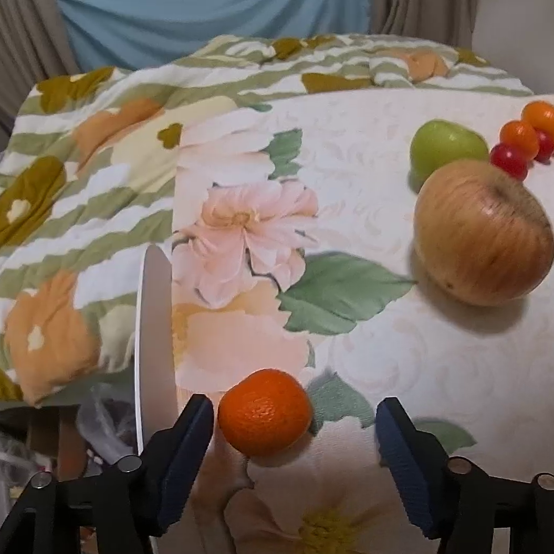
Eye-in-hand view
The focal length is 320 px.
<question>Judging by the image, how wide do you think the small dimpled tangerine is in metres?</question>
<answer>0.035 meters</answer>
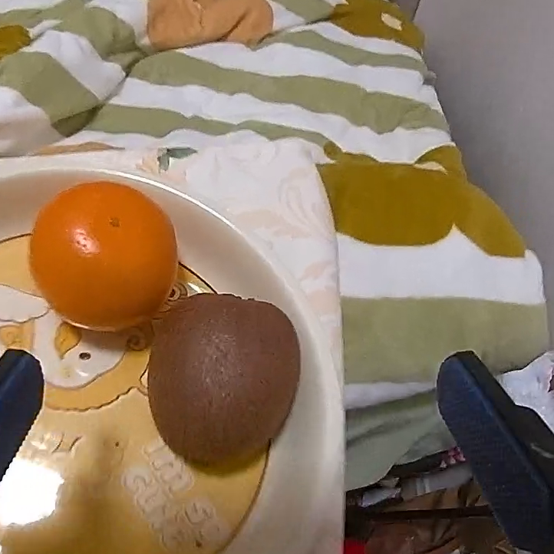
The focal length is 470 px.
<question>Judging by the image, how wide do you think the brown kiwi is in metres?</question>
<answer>0.053 meters</answer>
